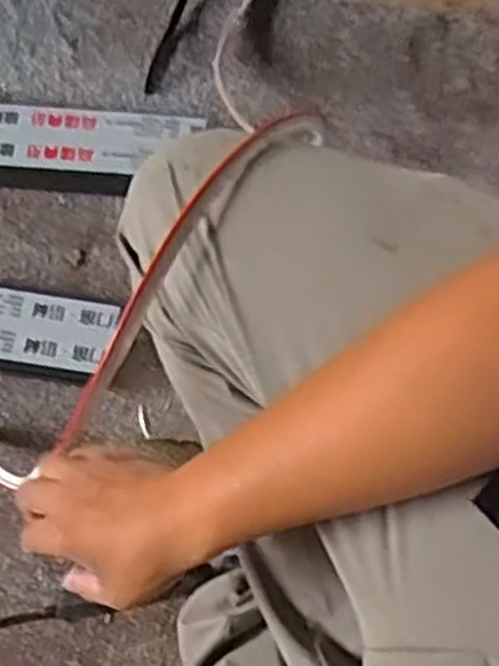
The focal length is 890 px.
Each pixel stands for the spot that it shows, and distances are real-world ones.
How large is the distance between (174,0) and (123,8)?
52 mm

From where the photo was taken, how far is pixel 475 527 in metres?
0.448

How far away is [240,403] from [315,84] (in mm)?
462

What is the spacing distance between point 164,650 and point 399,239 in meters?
0.404

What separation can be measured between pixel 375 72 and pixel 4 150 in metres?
0.380

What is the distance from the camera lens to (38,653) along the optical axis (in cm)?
70.6

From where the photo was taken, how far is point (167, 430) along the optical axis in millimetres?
791

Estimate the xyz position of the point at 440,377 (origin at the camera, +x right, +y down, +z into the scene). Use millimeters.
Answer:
(81, 20, 387)

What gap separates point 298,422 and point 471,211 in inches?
6.75

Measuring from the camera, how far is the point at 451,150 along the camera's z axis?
0.923 meters

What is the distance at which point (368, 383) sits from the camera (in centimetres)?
40.7

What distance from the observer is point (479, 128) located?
36.67 inches

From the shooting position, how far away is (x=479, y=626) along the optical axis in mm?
434

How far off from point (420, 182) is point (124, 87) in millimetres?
457

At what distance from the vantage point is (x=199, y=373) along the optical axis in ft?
1.924

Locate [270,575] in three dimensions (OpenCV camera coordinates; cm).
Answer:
(1.5, 17.4, 62.2)

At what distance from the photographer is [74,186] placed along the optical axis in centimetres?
85.0

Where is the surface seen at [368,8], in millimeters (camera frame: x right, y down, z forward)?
(119, -327, 974)

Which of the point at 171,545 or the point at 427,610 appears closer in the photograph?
the point at 427,610
